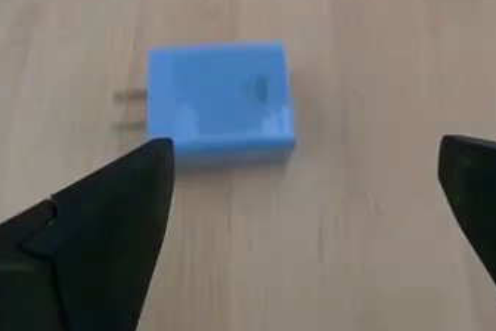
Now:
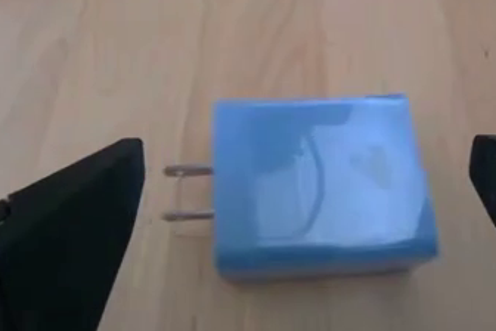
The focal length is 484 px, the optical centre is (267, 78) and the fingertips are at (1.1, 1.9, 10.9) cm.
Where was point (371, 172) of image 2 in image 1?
[255, 95]
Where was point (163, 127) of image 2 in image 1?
[112, 65]
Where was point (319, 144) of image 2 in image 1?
[222, 77]
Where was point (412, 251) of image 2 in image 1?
[279, 143]
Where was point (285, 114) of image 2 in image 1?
[201, 57]
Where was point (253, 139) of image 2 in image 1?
[178, 75]
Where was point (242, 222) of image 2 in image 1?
[167, 127]
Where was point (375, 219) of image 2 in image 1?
[256, 124]
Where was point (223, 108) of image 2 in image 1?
[156, 54]
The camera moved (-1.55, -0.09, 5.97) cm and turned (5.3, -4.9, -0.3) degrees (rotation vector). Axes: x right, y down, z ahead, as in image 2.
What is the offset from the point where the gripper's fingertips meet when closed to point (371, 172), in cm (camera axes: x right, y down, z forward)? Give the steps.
Match in image 1: (255, 95)
Lens distortion: small
With the camera's turn undone = (255, 95) rotated by (-5.3, 4.9, 0.3) degrees = (296, 140)
Shift in x = 296 - 371 = -75 px
Pixels from centre = 296 - 267 = 29 px
Depth = (focal length * move right - pixels from centre * move ahead) / shift = (484 * (-1.55) - 29 * 5.97) / (-75) = (-750.2 - 173.13) / (-75) = -923.33 / (-75) = 12.3 cm
Right of the camera = (x - centre x) * depth / focal length = (371 - 267) * 12.3 / 484 = 2.6 cm
Down from the camera = (y - centre y) * depth / focal length = (172 - 78) * 12.3 / 484 = 2.4 cm
From the fingertips = (right, down, depth) - fingertips = (2.6, 2.4, 12.3) - (1.1, 1.9, 10.9) = (1.5, 0.5, 1.4) cm
If I closed now, would that point be between the fingertips? maybe
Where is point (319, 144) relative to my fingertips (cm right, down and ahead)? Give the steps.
Match in image 1: (222, 77)
Lens distortion: small
With the camera's turn undone = (222, 77) rotated by (-5.3, 4.9, 0.3) degrees = (263, 122)
Shift in x = 263 - 319 = -56 px
Pixels from centre = 263 - 267 = -4 px
Depth = (focal length * move right - pixels from centre * move ahead) / shift = (484 * (-1.55) - (-4) * 5.97) / (-56) = (-750.2 - (-23.88)) / (-56) = -726.32 / (-56) = 13.0 cm
Right of the camera = (x - centre x) * depth / focal length = (319 - 267) * 13.0 / 484 = 1.4 cm
Down from the camera = (y - centre y) * depth / focal length = (144 - 78) * 13.0 / 484 = 1.8 cm
From the fingertips = (right, down, depth) - fingertips = (1.4, 1.8, 13.0) - (1.1, 1.9, 10.9) = (0.3, -0.1, 2.1) cm
If I closed now, would that point be between the fingertips? no
